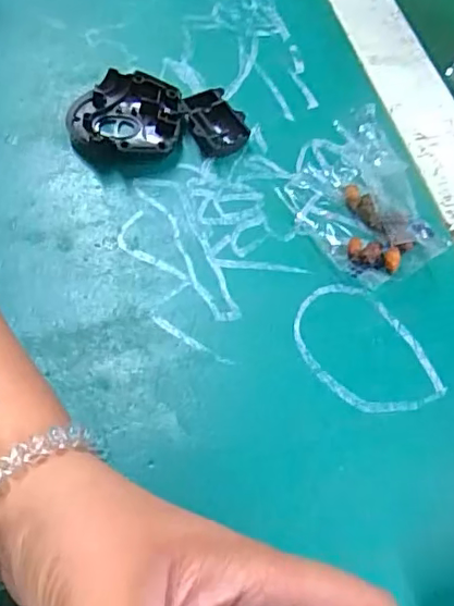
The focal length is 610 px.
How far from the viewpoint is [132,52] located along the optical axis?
0.363 metres

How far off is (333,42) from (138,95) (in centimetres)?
12.8

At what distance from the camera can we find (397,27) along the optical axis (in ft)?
1.293

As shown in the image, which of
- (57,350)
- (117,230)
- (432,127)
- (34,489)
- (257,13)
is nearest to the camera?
(34,489)

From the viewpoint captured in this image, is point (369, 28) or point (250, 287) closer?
point (250, 287)

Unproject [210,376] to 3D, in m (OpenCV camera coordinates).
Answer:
(-0.007, 0.033, 0.271)

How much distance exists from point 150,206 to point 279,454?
141mm

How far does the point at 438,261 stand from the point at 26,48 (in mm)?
271

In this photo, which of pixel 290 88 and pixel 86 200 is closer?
pixel 86 200

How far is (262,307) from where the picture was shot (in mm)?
288

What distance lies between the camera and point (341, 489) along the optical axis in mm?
250

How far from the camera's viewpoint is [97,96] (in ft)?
1.097

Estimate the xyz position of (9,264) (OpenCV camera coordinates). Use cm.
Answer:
(-10.6, -1.9, 29.2)

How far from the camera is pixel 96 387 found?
10.43 inches

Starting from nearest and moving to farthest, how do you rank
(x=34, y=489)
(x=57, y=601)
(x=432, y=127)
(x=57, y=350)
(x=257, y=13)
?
(x=57, y=601) → (x=34, y=489) → (x=57, y=350) → (x=432, y=127) → (x=257, y=13)

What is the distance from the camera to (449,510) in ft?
0.815

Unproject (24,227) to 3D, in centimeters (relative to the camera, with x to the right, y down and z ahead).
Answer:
(-10.2, -3.8, 30.4)

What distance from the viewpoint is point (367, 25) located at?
393 millimetres

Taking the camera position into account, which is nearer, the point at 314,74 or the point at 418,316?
the point at 418,316

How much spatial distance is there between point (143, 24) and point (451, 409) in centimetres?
28.7

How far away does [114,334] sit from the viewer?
0.910 ft

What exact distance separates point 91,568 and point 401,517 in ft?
0.455

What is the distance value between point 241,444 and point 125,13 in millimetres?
283
